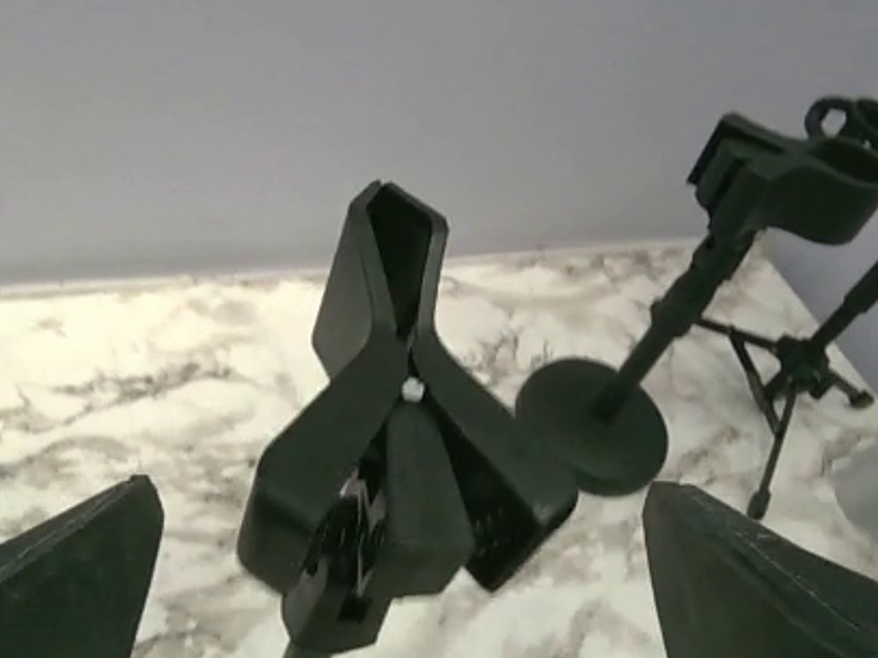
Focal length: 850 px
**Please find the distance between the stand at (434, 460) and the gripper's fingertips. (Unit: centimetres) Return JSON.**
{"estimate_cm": 1.8}

